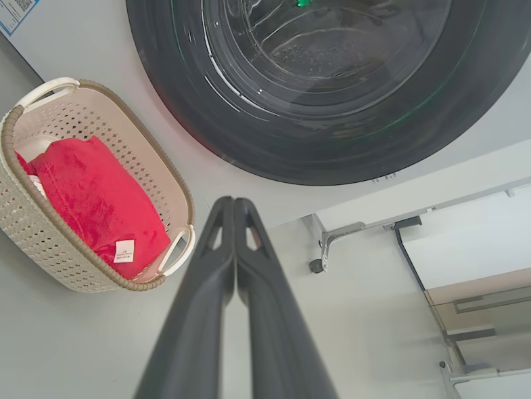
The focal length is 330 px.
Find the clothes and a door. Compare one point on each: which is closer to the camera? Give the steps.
Clothes: at (92, 198), depth ≈ 40.4 cm
Door: at (343, 40), depth ≈ 45.1 cm
Comparison: 40.4 < 45.1
Closer: clothes
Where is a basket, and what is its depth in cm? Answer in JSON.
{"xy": [17, 208], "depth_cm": 35.3}
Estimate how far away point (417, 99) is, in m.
0.417
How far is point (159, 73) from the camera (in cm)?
45.4
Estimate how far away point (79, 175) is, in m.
0.407
